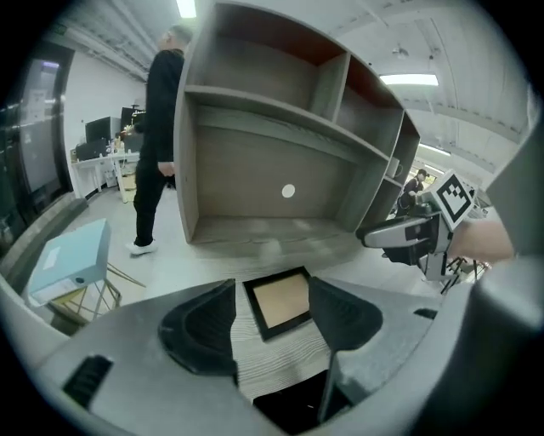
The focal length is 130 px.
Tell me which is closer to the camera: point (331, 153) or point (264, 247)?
point (264, 247)

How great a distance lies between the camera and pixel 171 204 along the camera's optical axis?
1.342 feet

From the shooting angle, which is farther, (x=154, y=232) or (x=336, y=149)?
(x=336, y=149)

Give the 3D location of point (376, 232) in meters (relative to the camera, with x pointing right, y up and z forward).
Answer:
(0.148, -0.022, 0.156)

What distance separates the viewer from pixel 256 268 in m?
0.29

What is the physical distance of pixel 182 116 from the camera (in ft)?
0.53

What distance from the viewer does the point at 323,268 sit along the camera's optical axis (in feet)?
1.07

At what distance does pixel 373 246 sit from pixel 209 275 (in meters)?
0.30

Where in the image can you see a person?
[160,137]

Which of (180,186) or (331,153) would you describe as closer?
(180,186)

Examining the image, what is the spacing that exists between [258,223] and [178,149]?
0.32m

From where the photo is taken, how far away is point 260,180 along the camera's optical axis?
409 mm

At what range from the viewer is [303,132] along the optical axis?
0.34 m

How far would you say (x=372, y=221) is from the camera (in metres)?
0.65

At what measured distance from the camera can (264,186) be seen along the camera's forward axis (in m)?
0.43

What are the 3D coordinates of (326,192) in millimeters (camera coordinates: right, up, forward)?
(228, 105, 520)

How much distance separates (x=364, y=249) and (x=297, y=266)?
32.9cm
